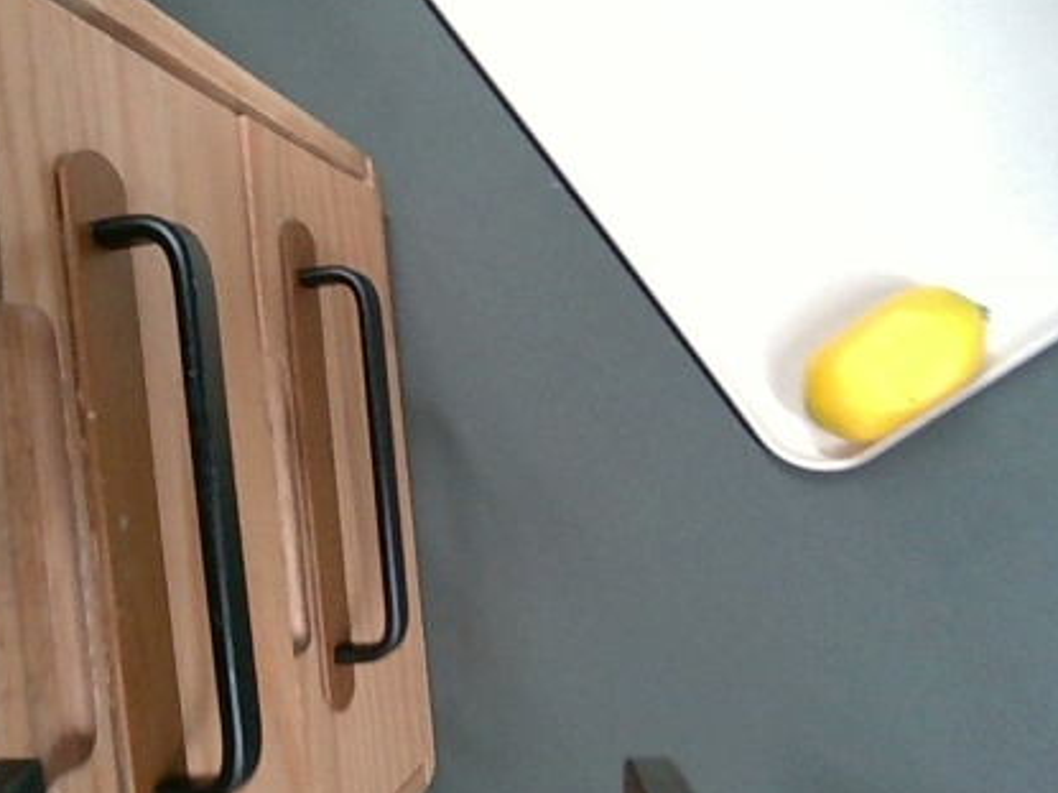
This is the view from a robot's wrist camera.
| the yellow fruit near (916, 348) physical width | 4.7 cm |
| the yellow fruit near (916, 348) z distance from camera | 41.9 cm |
